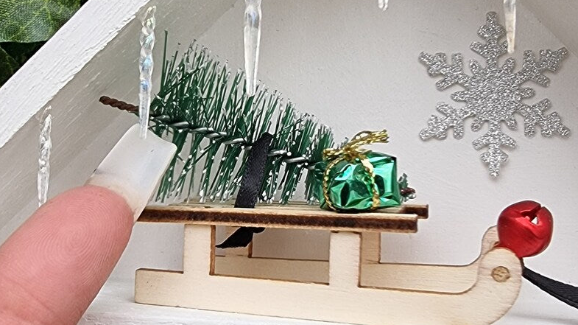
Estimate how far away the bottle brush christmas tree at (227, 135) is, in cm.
11.8
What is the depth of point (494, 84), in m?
0.132
